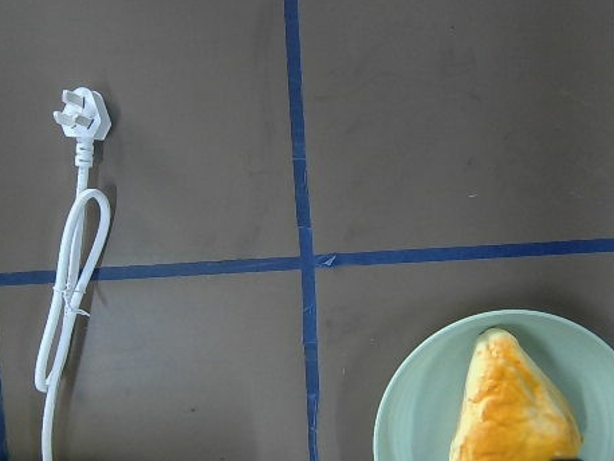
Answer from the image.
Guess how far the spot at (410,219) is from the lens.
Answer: 461 millimetres
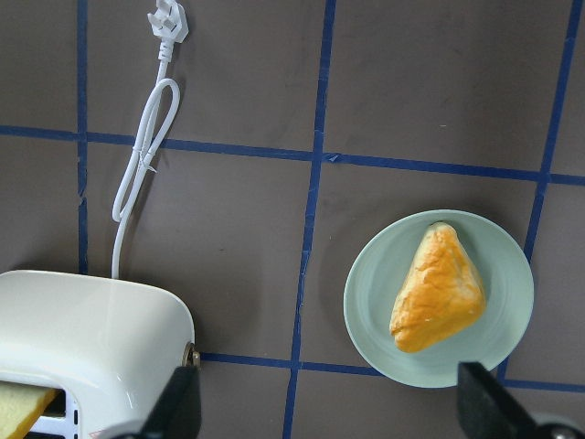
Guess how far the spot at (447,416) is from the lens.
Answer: 501 millimetres
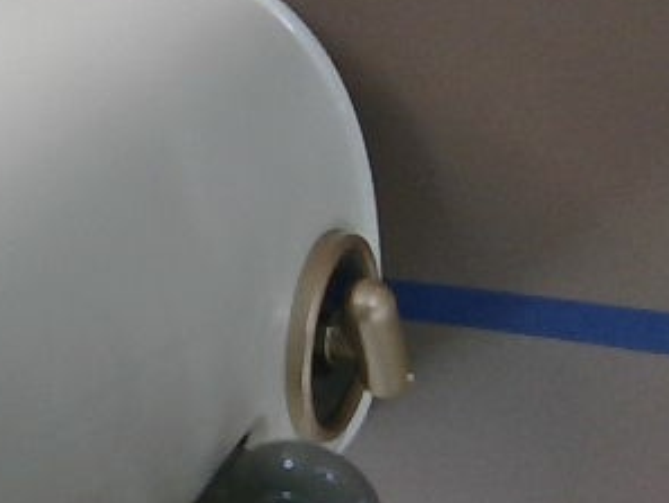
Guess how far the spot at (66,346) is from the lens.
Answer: 135 millimetres
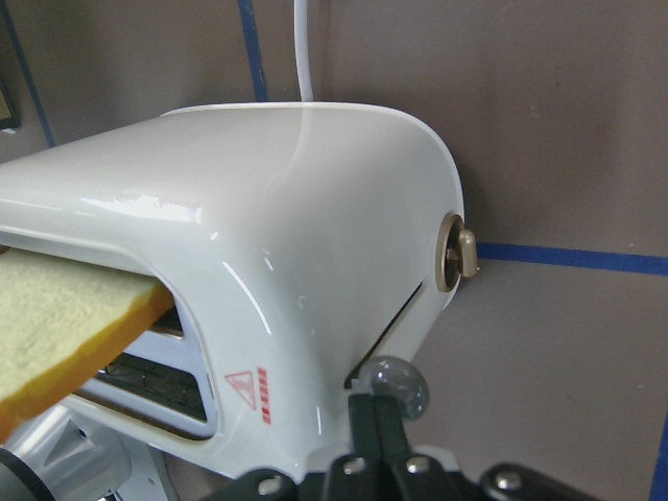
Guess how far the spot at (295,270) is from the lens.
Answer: 152 millimetres
